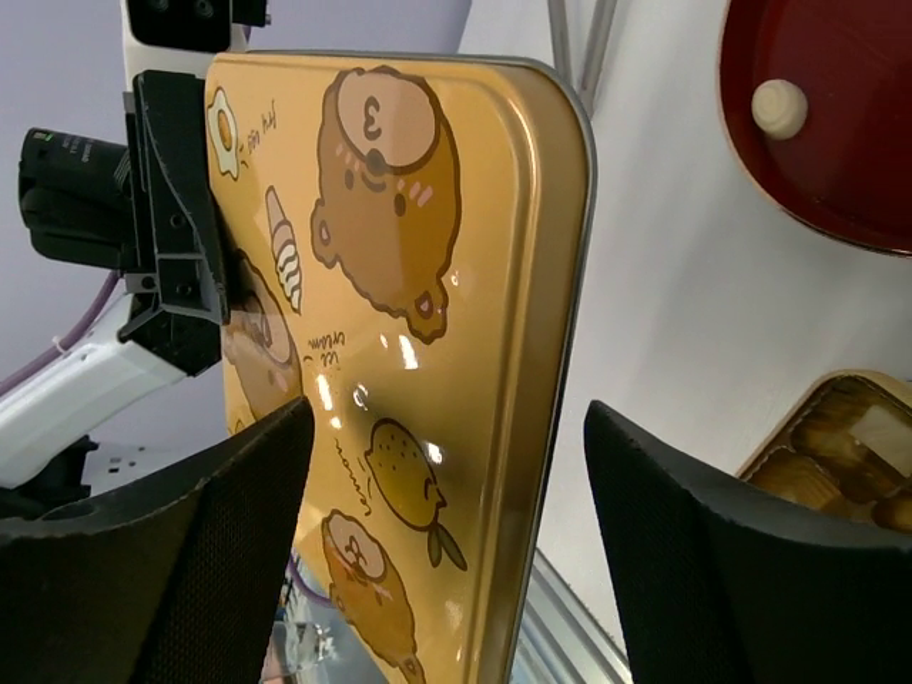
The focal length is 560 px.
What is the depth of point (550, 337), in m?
0.103
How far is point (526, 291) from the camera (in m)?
0.098
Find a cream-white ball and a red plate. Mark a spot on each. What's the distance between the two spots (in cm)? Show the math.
Cream-white ball: pixel (780, 107), depth ≈ 32.1 cm
Red plate: pixel (827, 171), depth ≈ 30.2 cm
Difference in the image plane ≈ 4.5 cm
Depth difference = 32.1 − 30.2 = 1.9 cm
Straight-line distance = √(difference in the image plane² + depth difference²) = √(4.5² + 1.9²) = 4.9 cm
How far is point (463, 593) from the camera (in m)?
0.127
